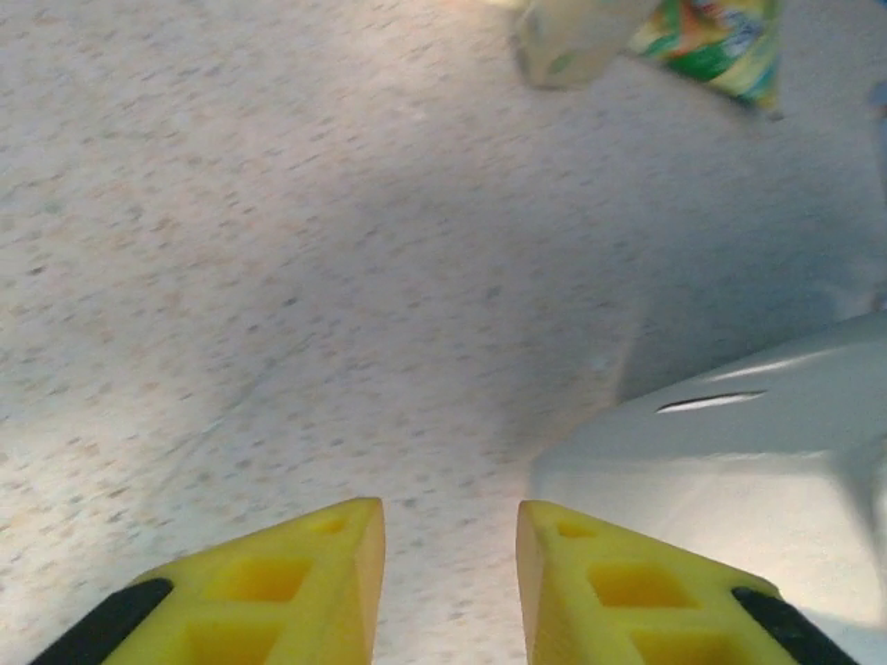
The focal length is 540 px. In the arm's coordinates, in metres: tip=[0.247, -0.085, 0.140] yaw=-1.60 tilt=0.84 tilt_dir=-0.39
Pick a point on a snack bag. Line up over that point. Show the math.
Snack bag: pixel (718, 42)
Spot straight below the gripper: (329, 511)
Gap right in the picture ~ 0.208 m
Gap up in the picture ~ 0.270 m
Picture right, in the arm's axes = (cos(yaw), sin(yaw)) = (cos(-1.60), sin(-1.60)) = (-0.029, -1.000)
Picture up, in the arm's axes = (-sin(yaw), cos(yaw)) = (1.000, -0.029)
Move = gap right * picture right + gap up * picture up = 0.208 * (-0.029, -1.000) + 0.270 * (1.000, -0.029) = (0.264, -0.216) m
Goal = tip + move = (0.247, -0.085) + (0.264, -0.216) = (0.511, -0.301) m
Distance to move = sqrt(0.264**2 + (-0.216)**2) = 0.341 m
Already lined up (within 0.02 m)? 0.341 >= 0.02, so no
